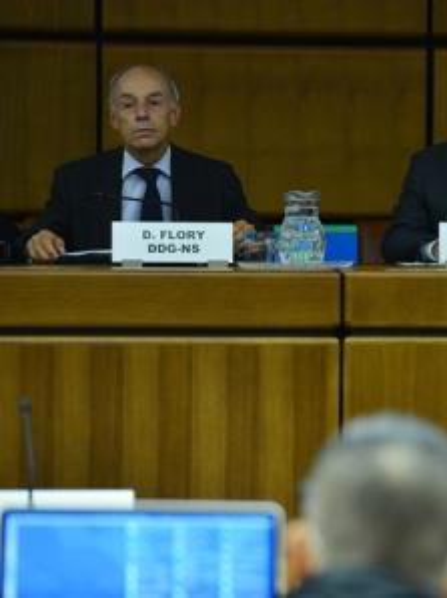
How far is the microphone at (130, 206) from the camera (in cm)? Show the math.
Opposite edges: (88, 206), (172, 206)
True span parallel to the image plane ≈ 24.6 cm
Span in the image = 172 − 88 = 84 px
Focal length ≈ 4470 px
Depth = focal length × true span / span in the image = 4470 × 24.6 / 84 = 1309.1 cm
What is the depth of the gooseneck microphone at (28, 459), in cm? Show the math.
Opposite edges: (24, 397), (33, 506)
True span parallel to the image plane ≈ 24.0 cm
Span in the image = √((33 − 24)² + (506 − 397)²) = 109 px
Depth = focal length × true span / span in the image = 4470 × 24.0 / 109 = 984.2 cm
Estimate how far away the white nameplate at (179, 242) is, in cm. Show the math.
Opposite edges: (111, 242), (233, 243)
True span parallel to the image plane ≈ 29.8 cm
Span in the image = √((233 − 111)² + (243 − 242)²) = 122 px
Depth = focal length × true span / span in the image = 4470 × 29.8 / 122 = 1091.9 cm
